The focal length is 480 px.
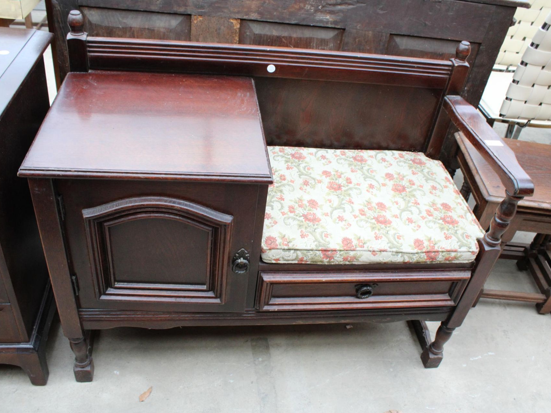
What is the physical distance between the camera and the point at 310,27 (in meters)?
2.06

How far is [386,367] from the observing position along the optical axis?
1674 mm

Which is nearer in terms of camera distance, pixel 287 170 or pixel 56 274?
pixel 56 274

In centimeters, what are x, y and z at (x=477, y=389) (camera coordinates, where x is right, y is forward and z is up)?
(69, 164, -63)

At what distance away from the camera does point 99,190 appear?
3.62 ft

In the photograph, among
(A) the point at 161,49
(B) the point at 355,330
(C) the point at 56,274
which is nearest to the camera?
(C) the point at 56,274

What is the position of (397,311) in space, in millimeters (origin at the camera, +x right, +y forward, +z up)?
(386, 1512, -331)

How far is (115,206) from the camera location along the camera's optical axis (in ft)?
3.68

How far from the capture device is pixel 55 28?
6.29 ft

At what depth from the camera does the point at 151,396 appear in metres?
1.50

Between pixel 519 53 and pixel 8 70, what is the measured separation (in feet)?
8.46

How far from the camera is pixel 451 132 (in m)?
2.38

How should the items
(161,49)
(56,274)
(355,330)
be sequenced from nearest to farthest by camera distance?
(56,274) → (161,49) → (355,330)

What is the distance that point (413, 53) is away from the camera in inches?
84.5

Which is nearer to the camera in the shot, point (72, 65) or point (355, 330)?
point (72, 65)

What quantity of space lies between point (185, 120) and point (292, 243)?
1.42 feet

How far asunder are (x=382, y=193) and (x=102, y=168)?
34.4 inches

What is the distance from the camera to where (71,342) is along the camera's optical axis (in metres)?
1.42

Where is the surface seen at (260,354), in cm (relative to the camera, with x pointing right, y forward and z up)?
(-5, 166, -52)

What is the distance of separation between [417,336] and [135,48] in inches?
55.1

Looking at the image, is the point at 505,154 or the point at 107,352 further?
the point at 107,352

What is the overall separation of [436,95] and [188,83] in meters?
0.87

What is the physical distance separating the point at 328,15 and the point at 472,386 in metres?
1.55
